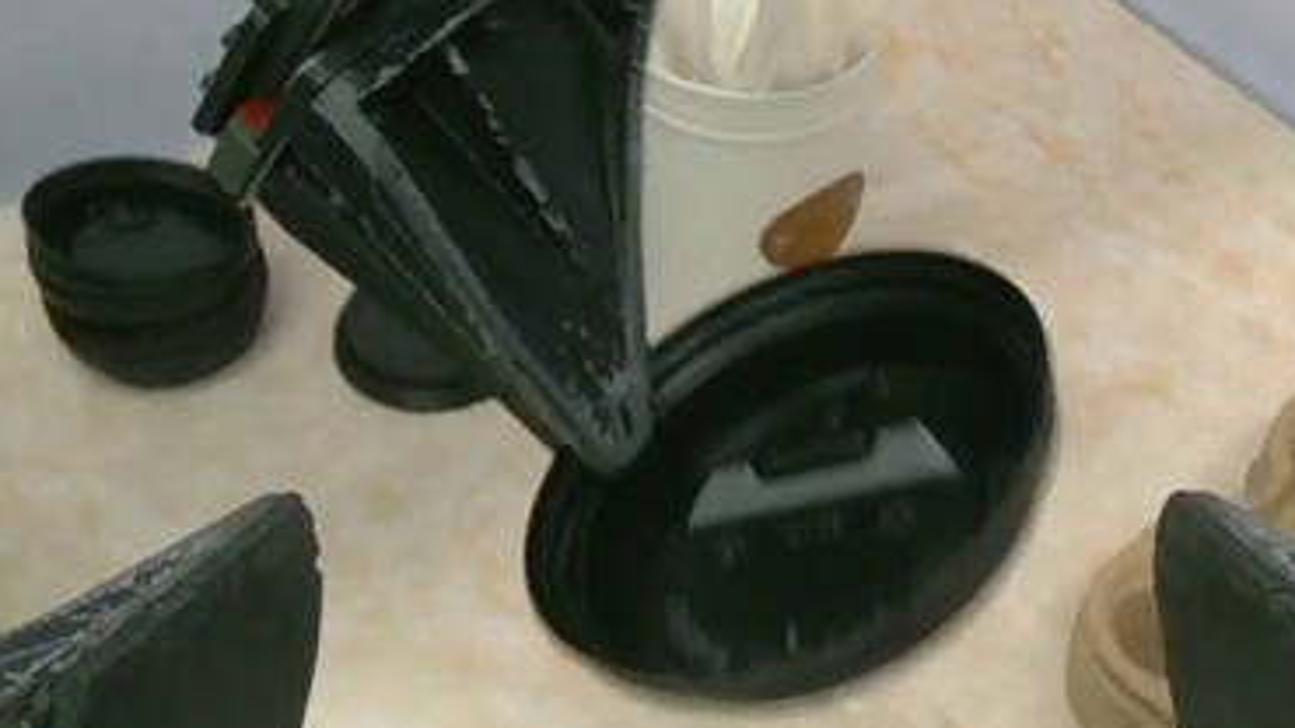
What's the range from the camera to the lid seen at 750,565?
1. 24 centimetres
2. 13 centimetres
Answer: 1.
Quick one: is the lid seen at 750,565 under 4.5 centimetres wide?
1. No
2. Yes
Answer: 1.
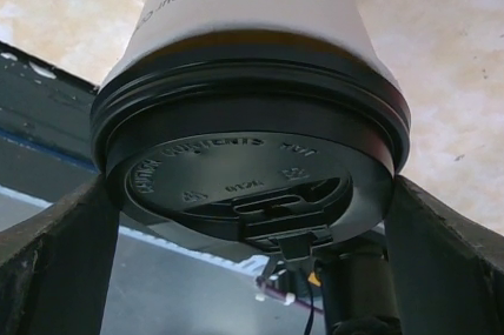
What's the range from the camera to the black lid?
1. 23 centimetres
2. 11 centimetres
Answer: 2.
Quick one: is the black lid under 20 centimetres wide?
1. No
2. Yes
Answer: 2.
